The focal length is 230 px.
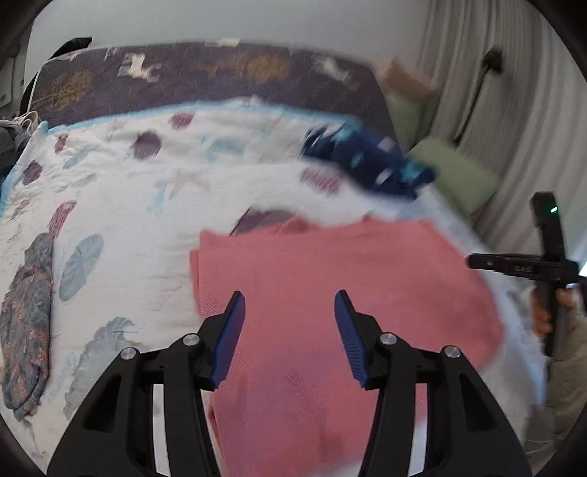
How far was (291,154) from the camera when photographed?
0.71 meters

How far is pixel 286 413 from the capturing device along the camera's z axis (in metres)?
0.13

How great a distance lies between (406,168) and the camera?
41.7 cm

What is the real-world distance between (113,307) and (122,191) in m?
0.26

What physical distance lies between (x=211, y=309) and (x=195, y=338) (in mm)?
118

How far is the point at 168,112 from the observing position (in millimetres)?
621

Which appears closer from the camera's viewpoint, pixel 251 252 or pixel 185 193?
pixel 251 252

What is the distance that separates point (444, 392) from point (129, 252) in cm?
31.1

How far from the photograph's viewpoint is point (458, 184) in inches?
33.89

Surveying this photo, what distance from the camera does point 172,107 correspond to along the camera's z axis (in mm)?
647

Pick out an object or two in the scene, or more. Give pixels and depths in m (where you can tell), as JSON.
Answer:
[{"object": "seashell-print quilt", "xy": [128, 205], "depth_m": 0.298}, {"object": "bed", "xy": [256, 183], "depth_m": 0.389}, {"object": "patterned cloth", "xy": [26, 315]}, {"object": "dark headboard cover", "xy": [206, 80], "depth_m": 0.725}, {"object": "folded pink garment", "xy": [330, 271], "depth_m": 0.248}]

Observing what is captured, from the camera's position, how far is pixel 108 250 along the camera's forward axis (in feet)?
0.75

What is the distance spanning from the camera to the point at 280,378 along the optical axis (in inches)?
5.81

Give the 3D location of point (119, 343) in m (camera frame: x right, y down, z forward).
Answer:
(-0.157, 0.096, 0.146)

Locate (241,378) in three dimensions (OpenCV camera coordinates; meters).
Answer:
(-0.037, 0.105, 0.144)

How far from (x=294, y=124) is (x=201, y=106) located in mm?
356

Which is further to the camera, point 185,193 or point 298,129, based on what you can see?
point 298,129

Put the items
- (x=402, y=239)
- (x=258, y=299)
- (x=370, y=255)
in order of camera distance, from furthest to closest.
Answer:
(x=402, y=239)
(x=370, y=255)
(x=258, y=299)
